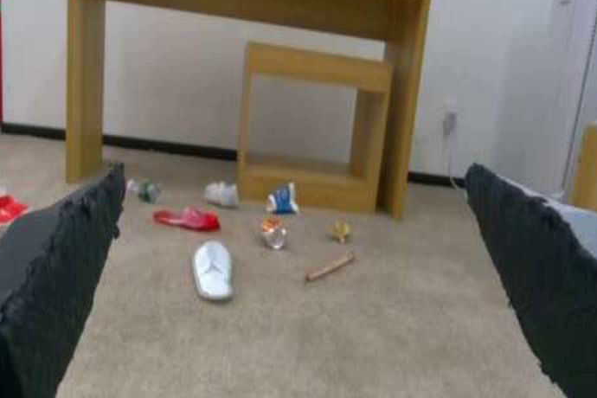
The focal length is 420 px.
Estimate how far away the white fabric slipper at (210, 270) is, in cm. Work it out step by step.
Actual size ≈ 9.7 cm
Edges: (194, 271), (231, 269)
Apparent size = √((231 − 194)² + (271 − 269)²) = 37 px
Distance from the camera = focal length × actual size ÷ apparent size = 420 × 9.7 ÷ 37 = 110.1 cm
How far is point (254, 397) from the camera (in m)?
0.731
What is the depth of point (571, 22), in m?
1.818
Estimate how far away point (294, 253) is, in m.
1.288
